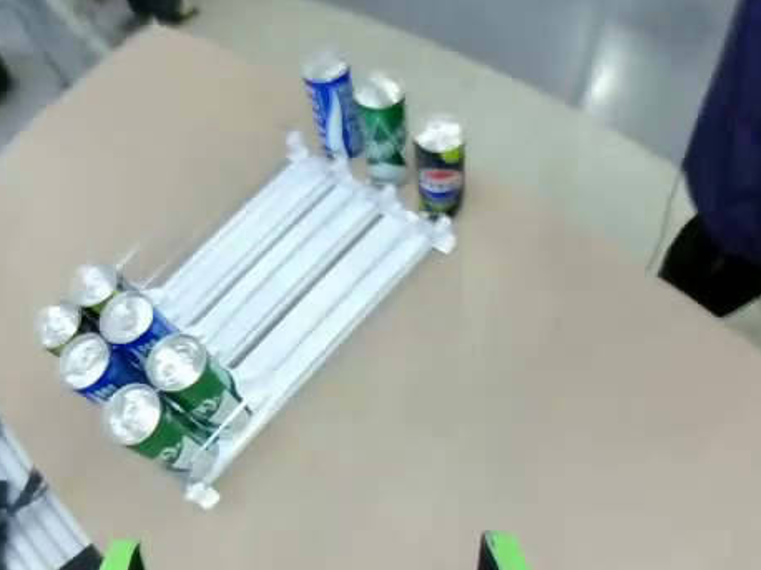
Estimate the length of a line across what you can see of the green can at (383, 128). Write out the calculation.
Physical span ~ 4.4 cm
Edge pixels: (364, 132), (405, 124)
Span in the image = sqrt((405 - 364)**2 + (132 - 124)**2) = 42 px
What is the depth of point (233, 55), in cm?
85.0
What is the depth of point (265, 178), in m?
0.72
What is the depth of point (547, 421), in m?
0.54
